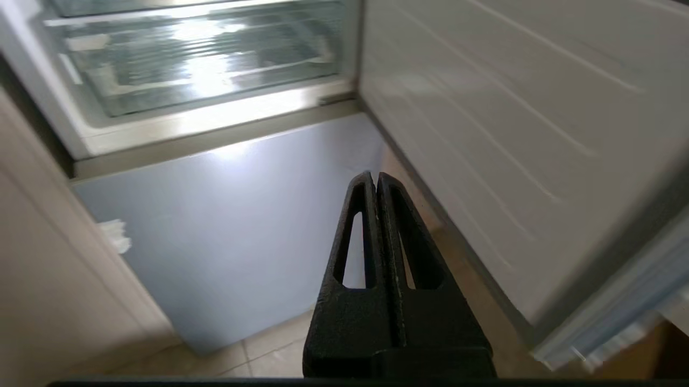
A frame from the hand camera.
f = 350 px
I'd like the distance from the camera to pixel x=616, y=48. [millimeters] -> It's about 239 mm away.
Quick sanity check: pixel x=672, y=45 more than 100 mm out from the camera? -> Yes
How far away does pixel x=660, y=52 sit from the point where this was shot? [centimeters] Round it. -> Roughly 22 cm from the viewpoint.
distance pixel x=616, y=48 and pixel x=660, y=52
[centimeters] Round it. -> About 3 cm, straight-line.
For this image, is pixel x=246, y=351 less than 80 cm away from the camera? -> No
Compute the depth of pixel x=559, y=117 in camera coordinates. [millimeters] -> About 292 mm.
